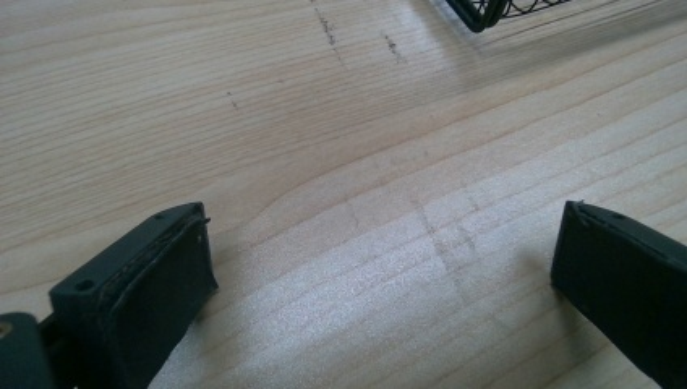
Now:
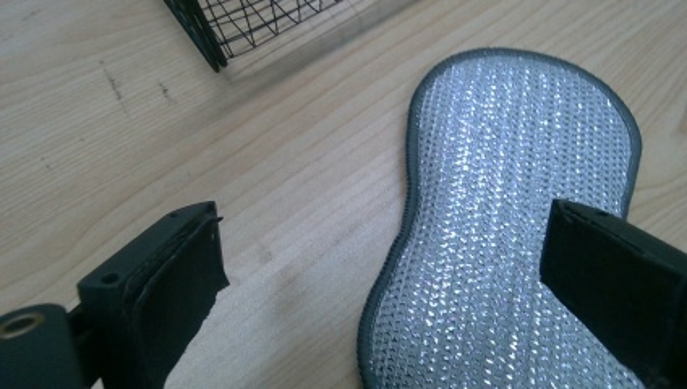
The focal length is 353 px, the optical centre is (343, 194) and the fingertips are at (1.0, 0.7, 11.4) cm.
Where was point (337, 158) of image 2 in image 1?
[648, 177]
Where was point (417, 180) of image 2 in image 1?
out of view
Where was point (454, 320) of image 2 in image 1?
out of view
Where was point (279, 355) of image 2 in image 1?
out of view
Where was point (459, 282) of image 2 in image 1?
out of view
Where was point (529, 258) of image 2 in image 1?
out of view
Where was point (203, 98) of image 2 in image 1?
[442, 63]
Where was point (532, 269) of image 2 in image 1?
out of view
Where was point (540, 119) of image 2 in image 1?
out of view
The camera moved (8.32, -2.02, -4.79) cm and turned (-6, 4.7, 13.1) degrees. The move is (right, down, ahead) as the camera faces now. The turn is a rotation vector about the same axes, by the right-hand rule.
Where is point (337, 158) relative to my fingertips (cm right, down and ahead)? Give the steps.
Same point in image 1: (648, 177)
Lens distortion: small
With the camera's turn undone = (648, 177) rotated by (6, -4.7, -13.1) degrees = (591, 79)
Parallax in x = 591 - 337 = 254 px
Pixels from centre = 591 - 343 = 248 px
Depth = (focal length × move right - pixels from centre × move ahead) / parallax = (353 × 8.32 - 248 × (-4.79)) / 254 = (2936.96 - (-1187.92)) / 254 = 4124.88 / 254 = 16.2 cm
Right of the camera = (x - centre x) × depth / focal length = (337 - 343) × 16.2 / 353 = -0.3 cm
Down from the camera = (y - centre y) × depth / focal length = (158 - 194) × 16.2 / 353 = -1.7 cm
From the fingertips = (right, down, depth) - fingertips = (-0.3, -1.7, 16.2) - (1.0, 0.7, 11.4) = (-1.3, -2.4, 4.8) cm
Would the fingertips close on that exact spot? no
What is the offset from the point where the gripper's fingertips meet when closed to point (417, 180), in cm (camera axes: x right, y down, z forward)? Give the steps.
Same point in image 1: out of view, so can't triangulate
Estimated depth ≈ 14.4 cm
Right of the camera = (x - centre x) × depth / focal length = (417 - 343) × 14.4 / 353 = 3.0 cm
Down from the camera = (y - centre y) × depth / focal length = (180 - 194) × 14.4 / 353 = -0.6 cm
From the fingertips = (right, down, depth) - fingertips = (3.0, -0.6, 14.4) - (1.0, 0.7, 11.4) = (2.0, -1.3, 3.0) cm
Would the fingertips close on that exact spot? no
